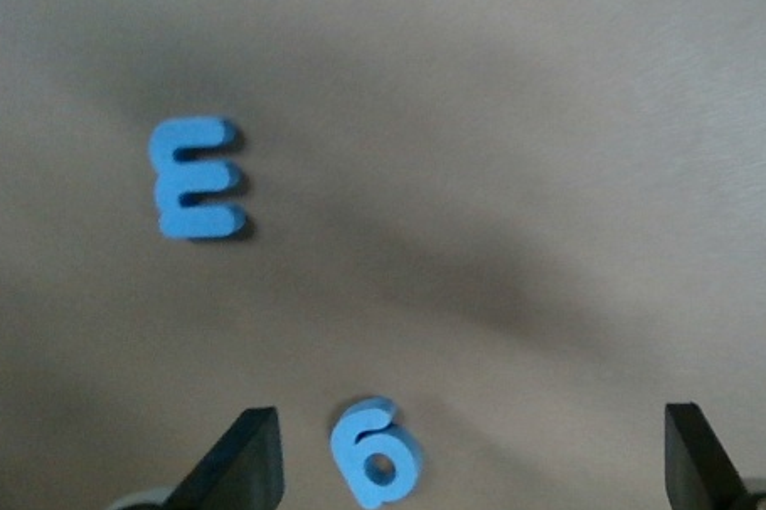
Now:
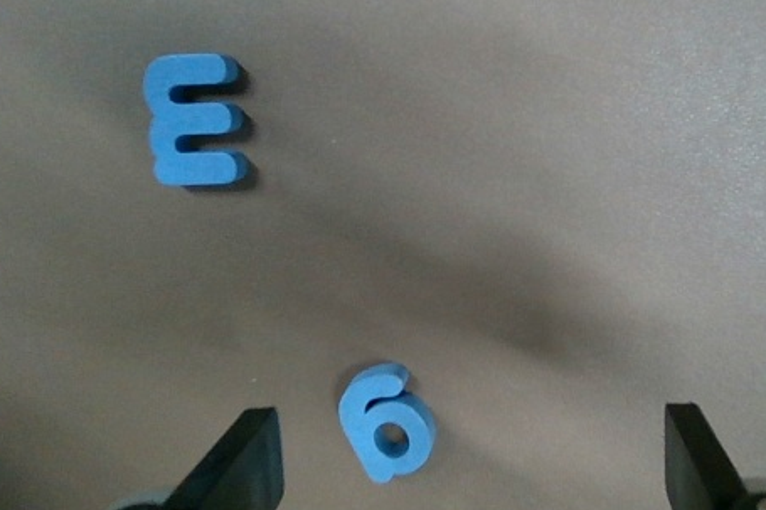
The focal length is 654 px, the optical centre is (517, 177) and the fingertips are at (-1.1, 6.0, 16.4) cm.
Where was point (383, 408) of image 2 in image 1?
[372, 440]
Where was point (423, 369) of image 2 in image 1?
[410, 402]
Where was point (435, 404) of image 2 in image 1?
[422, 432]
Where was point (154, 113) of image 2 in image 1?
[158, 173]
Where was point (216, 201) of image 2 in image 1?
[216, 251]
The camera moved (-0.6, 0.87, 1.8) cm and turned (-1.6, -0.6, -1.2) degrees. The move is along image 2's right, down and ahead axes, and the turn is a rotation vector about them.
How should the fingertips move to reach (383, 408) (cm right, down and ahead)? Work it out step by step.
In image 1: (372, 440)
Lens distortion: small
Without the rotation = (372, 440) rotated by (1.6, 0.6, 1.2) degrees = (375, 415)
Disparity in x = 375 - 383 = -8 px, too small to triangulate
Depth ≈ 19.2 cm
Right of the camera = (x - centre x) * depth / focal length = (383 - 517) * 19.2 / 654 = -3.9 cm
Down from the camera = (y - centre y) * depth / focal length = (408 - 177) * 19.2 / 654 = 6.8 cm
From the fingertips = (right, down, depth) - fingertips = (-3.9, 6.8, 19.2) - (-1.1, 6.0, 16.4) = (-2.8, 0.8, 2.8) cm
Between the fingers? no
